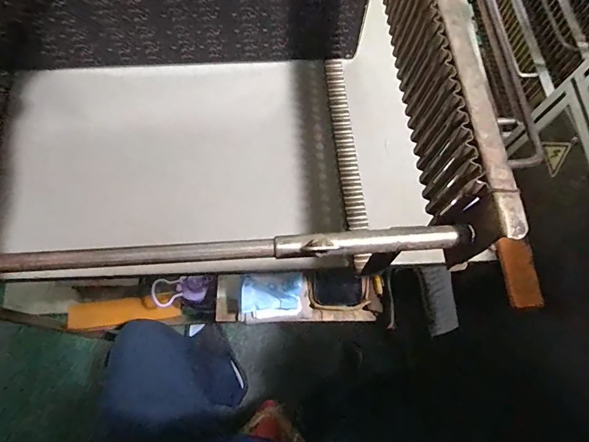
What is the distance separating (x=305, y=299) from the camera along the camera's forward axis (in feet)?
2.171

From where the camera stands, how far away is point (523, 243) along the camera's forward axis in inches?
17.73

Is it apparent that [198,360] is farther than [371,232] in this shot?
Yes

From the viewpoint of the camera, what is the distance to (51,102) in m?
0.512

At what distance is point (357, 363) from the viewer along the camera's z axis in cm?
104.9

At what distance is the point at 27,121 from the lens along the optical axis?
509 millimetres

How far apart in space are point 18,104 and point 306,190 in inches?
15.85

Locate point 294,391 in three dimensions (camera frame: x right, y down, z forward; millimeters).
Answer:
(-1, 514, 1160)

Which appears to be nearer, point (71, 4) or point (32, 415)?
point (71, 4)

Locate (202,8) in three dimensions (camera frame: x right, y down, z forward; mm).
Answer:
(-112, -259, 469)

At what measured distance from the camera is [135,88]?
522 mm

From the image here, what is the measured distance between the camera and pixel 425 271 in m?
0.688

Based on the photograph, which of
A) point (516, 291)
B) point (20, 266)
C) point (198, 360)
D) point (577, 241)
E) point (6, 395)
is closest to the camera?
point (20, 266)

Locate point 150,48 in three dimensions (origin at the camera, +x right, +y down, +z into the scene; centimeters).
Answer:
(-19.1, -23.0, 51.4)

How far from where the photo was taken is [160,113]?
52.4 centimetres

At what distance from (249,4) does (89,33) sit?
209mm

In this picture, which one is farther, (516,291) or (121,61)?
(121,61)

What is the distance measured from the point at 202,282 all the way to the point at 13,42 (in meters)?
0.478

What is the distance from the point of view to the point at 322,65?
545 mm

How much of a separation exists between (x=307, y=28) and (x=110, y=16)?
0.242 m

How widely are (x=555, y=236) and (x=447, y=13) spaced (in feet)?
1.584

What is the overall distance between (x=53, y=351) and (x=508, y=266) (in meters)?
1.253

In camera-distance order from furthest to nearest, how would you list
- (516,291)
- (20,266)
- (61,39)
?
(61,39) → (516,291) → (20,266)
